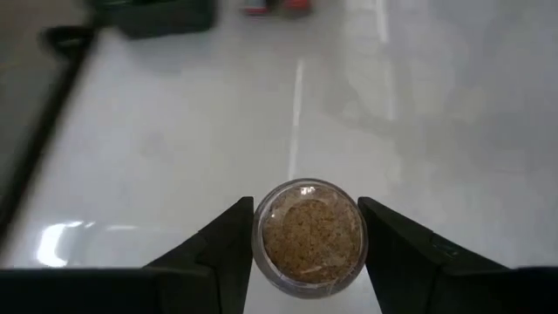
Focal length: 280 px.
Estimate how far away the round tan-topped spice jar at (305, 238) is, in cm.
8.8
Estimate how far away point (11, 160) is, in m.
0.37
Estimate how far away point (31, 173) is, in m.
0.37
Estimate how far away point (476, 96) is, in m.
0.31
